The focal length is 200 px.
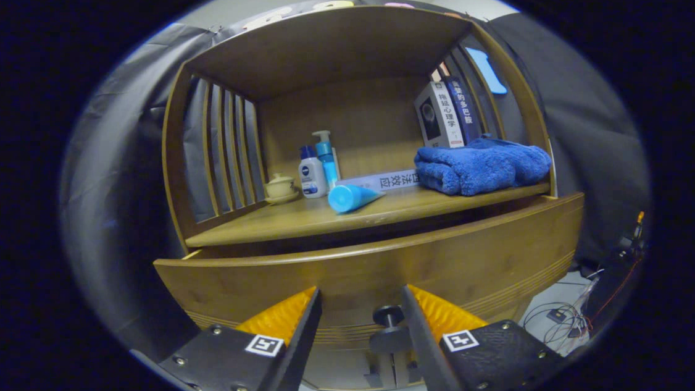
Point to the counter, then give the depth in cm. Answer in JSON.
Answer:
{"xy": [307, 220], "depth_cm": 22.5}

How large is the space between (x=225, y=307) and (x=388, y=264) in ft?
0.539

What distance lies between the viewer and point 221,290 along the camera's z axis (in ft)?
0.457

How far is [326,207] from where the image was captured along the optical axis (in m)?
0.293

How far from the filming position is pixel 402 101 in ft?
1.662

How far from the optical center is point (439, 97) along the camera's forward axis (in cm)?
34.3

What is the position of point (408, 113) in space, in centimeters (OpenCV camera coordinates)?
(16.6, -26.9, 50.9)

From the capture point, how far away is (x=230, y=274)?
0.451 ft

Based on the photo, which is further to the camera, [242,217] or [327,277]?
[242,217]

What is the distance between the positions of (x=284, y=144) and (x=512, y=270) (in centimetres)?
58.2

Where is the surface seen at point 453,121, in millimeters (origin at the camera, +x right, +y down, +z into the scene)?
(210, -179, 346)

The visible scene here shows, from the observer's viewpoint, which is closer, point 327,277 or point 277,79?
point 327,277

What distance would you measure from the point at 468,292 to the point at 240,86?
2.069ft

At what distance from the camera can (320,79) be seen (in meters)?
0.477

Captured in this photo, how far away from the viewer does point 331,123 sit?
527mm

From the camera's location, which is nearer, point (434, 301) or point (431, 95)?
point (434, 301)

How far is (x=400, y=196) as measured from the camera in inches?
10.81

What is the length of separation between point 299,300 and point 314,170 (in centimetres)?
36.1
